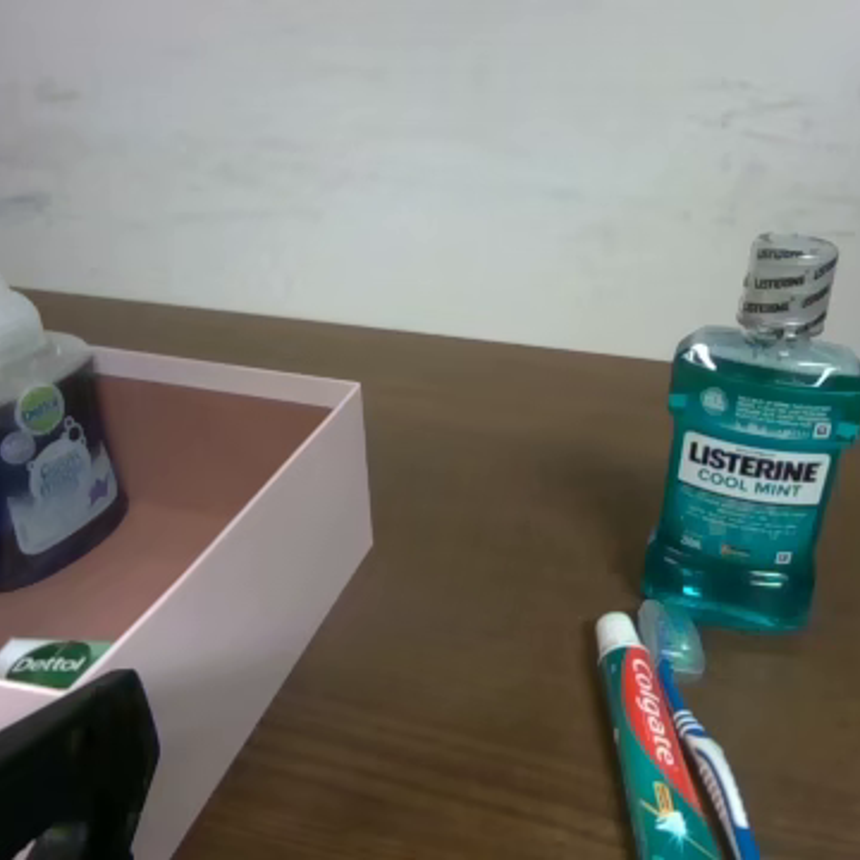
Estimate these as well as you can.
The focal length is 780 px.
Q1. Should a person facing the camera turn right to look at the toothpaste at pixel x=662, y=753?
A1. No.

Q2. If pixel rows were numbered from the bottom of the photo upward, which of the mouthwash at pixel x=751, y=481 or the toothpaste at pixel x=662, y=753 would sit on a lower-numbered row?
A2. The toothpaste.

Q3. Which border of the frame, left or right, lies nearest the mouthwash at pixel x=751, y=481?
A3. Right.

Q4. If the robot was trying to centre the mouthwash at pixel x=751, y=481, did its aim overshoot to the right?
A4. No.

